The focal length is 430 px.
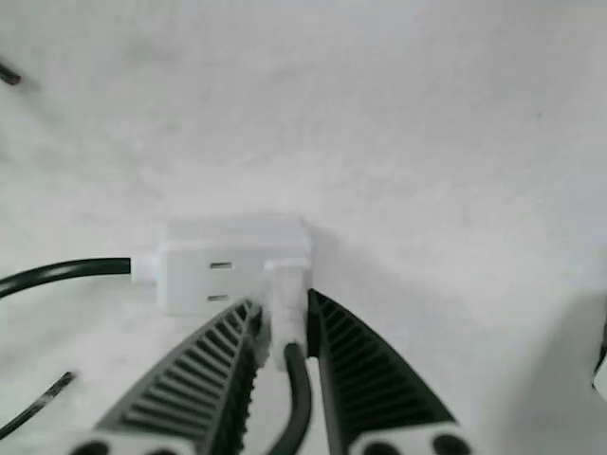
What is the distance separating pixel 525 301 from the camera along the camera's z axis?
6.85 inches

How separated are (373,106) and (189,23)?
62 millimetres

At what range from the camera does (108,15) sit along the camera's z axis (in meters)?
0.127

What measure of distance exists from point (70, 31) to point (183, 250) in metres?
0.073

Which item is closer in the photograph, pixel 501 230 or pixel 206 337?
pixel 206 337

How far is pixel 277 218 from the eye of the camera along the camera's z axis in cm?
15.6

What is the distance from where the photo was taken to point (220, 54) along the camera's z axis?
133 millimetres

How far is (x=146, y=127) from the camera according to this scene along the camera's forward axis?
141 mm

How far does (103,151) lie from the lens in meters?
0.144

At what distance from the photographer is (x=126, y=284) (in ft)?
0.544

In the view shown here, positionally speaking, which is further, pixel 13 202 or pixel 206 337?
pixel 13 202

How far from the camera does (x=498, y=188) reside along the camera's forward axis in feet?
0.502

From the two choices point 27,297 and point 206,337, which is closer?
point 206,337

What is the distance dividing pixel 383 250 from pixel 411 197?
0.075ft

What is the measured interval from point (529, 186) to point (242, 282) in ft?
0.347

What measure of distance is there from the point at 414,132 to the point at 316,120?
33mm

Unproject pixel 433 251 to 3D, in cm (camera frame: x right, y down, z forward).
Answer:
(5.3, 1.2, 16.3)

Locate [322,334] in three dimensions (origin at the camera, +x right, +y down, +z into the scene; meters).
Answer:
(0.007, 0.029, 0.112)

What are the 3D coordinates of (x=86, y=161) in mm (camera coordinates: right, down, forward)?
(-70, -20, 145)

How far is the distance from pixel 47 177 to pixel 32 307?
0.056 meters

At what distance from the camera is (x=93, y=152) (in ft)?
0.472
